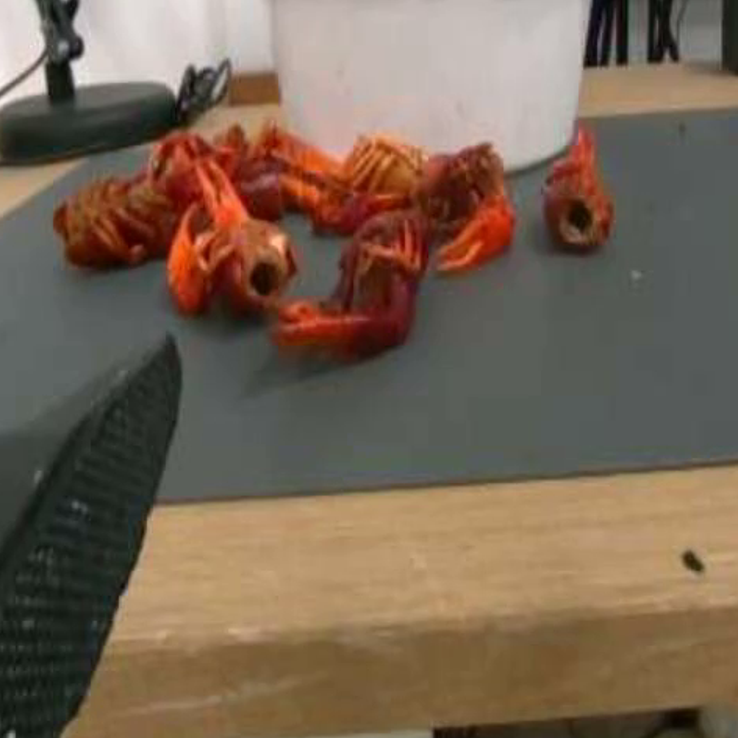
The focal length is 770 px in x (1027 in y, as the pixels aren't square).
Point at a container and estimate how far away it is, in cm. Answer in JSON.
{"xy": [457, 52], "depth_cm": 40.8}
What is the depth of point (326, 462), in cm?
21.3
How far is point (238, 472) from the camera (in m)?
0.21
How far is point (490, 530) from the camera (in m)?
0.18
